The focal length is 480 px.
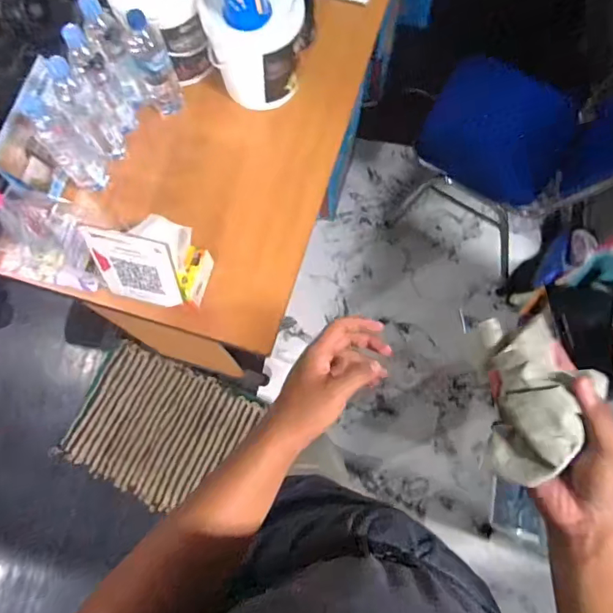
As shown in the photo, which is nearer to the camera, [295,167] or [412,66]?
[295,167]

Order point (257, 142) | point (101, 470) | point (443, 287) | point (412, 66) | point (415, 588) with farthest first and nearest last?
1. point (412, 66)
2. point (443, 287)
3. point (101, 470)
4. point (257, 142)
5. point (415, 588)

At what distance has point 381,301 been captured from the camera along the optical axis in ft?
6.050

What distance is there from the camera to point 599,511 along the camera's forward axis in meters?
0.405

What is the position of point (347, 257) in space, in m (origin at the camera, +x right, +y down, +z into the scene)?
(0.158, -0.191, 1.846)

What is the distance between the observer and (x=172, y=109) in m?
1.078

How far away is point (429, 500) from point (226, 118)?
4.335ft

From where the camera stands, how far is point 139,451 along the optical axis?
1.682 meters

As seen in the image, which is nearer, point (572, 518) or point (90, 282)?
point (572, 518)

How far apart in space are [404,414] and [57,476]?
1.239 m

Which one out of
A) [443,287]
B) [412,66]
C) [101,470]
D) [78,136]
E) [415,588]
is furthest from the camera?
[412,66]

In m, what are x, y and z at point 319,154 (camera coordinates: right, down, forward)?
(0.027, -0.328, 1.025)

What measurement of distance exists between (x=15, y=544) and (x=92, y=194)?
1.324 m

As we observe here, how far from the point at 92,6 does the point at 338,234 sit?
1.153 metres

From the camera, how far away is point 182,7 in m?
0.949

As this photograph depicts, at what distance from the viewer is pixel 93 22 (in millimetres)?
888

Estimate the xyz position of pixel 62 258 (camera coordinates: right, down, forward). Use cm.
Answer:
(-48.8, -9.6, 95.3)

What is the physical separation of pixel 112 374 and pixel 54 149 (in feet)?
3.307

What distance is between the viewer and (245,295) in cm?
94.1

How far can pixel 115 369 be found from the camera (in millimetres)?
1756

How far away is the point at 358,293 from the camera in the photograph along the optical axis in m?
1.834

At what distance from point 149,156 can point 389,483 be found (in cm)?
124.5

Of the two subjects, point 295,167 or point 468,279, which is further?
point 468,279
